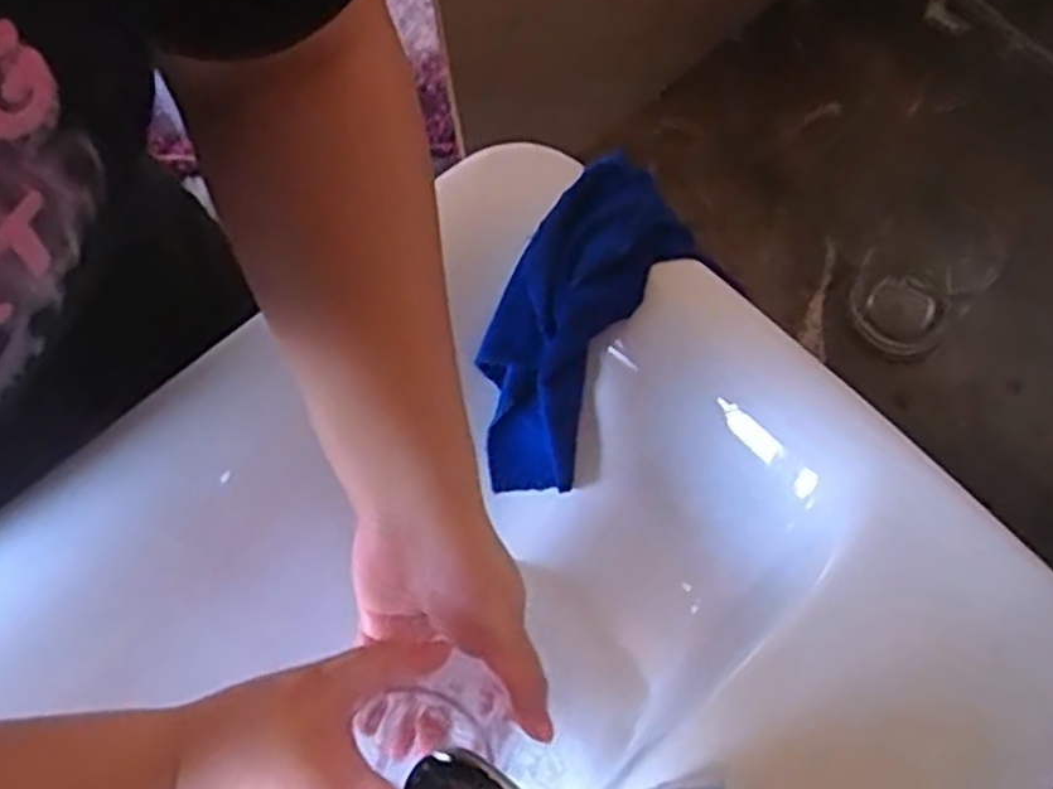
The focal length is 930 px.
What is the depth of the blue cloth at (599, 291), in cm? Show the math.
Endpoints: (653, 181), (489, 479)
Real span ≈ 19.9 cm
Apparent span = sqrt((653 - 489)^2 + (479 - 181)^2) = 340 px
Distance = focal length * real span / apparent span = 930 * 19.9 / 340 = 54.4 cm
